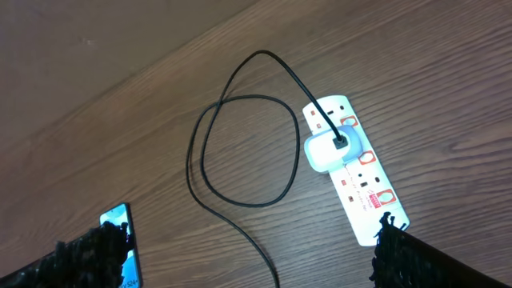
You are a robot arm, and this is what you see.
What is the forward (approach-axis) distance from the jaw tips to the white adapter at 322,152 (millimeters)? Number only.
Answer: 227
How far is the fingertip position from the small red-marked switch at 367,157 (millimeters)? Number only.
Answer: 288
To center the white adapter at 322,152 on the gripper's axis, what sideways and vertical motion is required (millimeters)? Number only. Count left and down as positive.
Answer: [-86, 79]
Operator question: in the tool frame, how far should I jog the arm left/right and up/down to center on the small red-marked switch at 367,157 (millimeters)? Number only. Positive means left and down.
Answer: [-148, 88]
